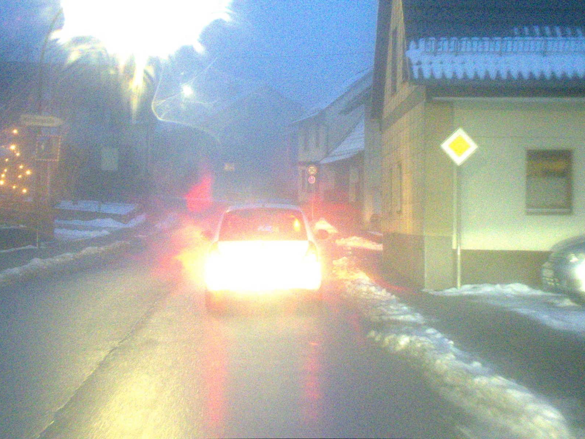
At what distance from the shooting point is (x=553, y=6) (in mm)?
19764

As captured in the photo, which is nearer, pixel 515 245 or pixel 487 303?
pixel 487 303

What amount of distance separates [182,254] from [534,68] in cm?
623

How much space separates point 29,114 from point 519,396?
27691mm

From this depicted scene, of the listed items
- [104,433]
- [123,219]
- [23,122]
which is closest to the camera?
[104,433]

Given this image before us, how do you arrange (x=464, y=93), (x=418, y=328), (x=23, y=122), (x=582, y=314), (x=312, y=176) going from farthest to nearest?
1. (x=312, y=176)
2. (x=23, y=122)
3. (x=464, y=93)
4. (x=582, y=314)
5. (x=418, y=328)

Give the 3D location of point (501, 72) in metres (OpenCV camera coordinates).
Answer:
(3.09, -2.16, 18.51)

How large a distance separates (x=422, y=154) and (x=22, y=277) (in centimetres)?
799

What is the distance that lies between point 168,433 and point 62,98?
27.5 meters

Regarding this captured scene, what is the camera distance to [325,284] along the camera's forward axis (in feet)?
52.6

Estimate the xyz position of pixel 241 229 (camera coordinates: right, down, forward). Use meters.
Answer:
(-0.65, 0.12, 16.15)

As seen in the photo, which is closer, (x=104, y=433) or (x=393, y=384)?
(x=104, y=433)

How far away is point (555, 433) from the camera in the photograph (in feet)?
24.6

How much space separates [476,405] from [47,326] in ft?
23.6

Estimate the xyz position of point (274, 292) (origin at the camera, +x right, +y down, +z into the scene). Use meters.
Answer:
(-0.24, 0.92, 15.98)

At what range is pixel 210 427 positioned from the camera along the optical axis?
8.41 metres

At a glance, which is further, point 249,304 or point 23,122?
point 23,122

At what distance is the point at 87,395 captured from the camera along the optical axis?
9.93 meters

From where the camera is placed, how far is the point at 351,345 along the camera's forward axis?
1271 centimetres

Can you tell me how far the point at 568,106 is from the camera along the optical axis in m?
19.0

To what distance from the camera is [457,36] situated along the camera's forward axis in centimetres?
1902

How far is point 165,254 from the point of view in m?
16.0

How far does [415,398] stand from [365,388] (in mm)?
732
